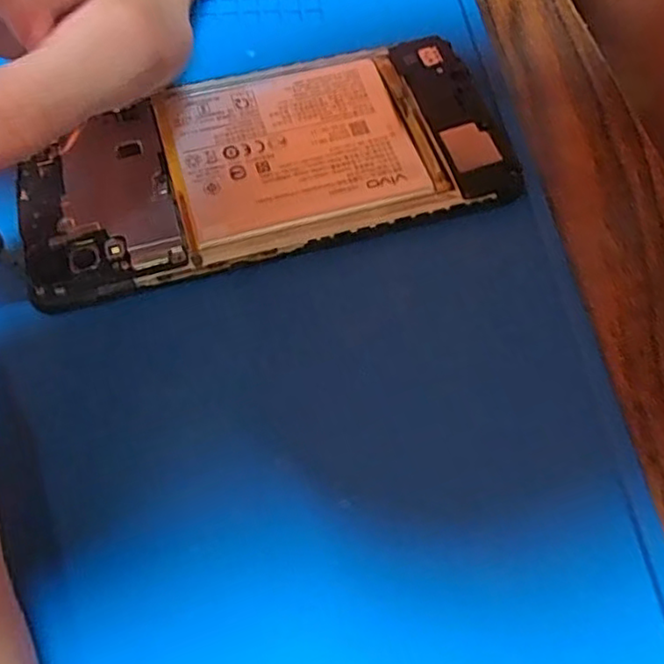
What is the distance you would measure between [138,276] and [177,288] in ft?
0.039

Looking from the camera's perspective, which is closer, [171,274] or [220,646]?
[220,646]

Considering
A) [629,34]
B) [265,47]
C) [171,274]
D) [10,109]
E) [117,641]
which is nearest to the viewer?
[10,109]

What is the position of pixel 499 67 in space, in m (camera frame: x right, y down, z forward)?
(0.059, -0.096, 0.229)

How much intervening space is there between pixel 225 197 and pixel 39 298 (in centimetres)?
6.0

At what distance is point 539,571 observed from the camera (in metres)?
0.170

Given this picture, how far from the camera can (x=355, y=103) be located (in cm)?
21.2

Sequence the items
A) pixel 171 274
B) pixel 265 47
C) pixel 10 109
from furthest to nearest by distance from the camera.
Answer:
pixel 265 47
pixel 171 274
pixel 10 109

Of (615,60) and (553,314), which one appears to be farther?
(615,60)

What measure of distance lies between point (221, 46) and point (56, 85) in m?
0.113

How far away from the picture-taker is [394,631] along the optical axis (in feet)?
0.537

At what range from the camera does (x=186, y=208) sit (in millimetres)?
192

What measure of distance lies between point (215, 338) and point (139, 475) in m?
0.041

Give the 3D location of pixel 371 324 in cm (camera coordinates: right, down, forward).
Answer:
(1.0, -0.4, 19.4)

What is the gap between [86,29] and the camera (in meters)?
0.132

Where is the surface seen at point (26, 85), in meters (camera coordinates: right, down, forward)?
(-0.062, -0.050, 0.124)

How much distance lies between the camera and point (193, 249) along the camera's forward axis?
18.8cm

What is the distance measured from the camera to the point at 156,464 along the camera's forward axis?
0.175 meters

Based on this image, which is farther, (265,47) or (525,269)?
(265,47)

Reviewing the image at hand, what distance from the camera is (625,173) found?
22.1cm

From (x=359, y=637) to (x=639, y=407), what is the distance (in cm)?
9.3

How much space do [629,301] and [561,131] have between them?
6.3 centimetres

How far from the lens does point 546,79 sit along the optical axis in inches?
9.15
